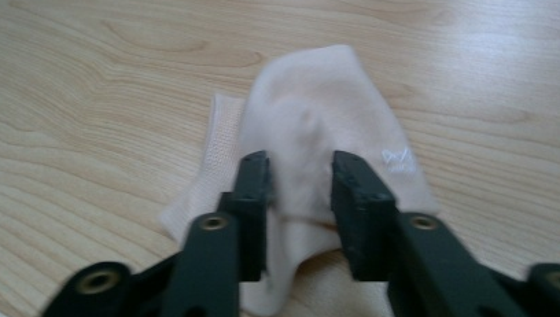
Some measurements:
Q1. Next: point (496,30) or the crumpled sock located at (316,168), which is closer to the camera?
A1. the crumpled sock located at (316,168)

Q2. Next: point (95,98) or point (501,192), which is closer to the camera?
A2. point (501,192)

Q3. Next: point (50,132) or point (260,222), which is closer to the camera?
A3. point (260,222)

